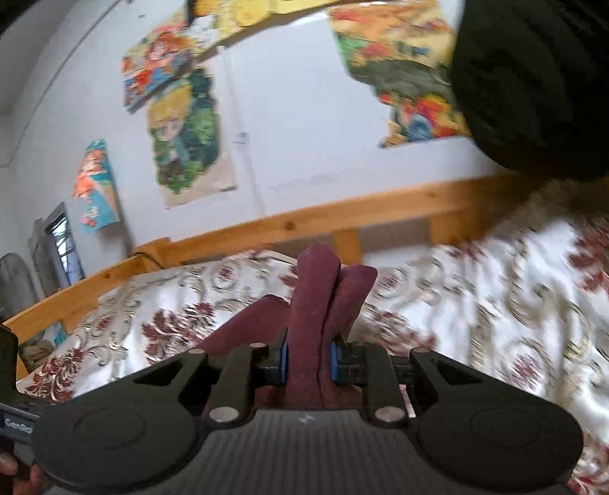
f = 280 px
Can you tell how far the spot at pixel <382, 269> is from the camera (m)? around 0.524 m
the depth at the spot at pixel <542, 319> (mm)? around 243 mm
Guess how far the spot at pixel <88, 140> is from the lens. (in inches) around 30.6 in
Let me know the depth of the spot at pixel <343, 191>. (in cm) around 59.3 cm
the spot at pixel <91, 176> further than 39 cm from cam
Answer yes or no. yes
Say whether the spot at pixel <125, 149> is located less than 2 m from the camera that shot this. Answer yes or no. yes
